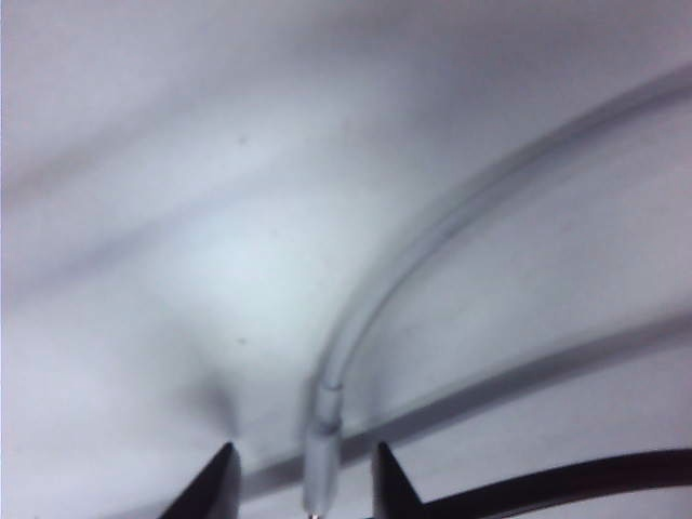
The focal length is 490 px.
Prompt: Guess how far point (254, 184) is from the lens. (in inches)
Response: Somewhere near 3.4 inches.

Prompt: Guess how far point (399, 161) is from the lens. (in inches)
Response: Somewhere near 3.4 inches.

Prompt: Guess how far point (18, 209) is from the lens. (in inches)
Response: Somewhere near 3.3 inches.

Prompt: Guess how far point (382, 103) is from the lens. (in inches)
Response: Somewhere near 3.2 inches.

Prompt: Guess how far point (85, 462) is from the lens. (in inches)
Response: Somewhere near 4.3 inches.

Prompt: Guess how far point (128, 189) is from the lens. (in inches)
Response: Somewhere near 3.3 inches.

